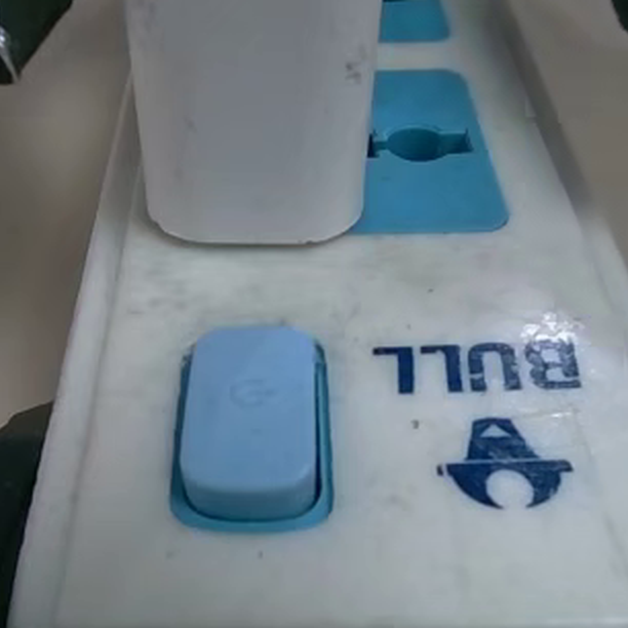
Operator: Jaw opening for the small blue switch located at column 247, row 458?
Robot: 0.4 inches
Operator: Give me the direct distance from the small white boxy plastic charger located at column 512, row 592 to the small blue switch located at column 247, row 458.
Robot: 0.9 inches
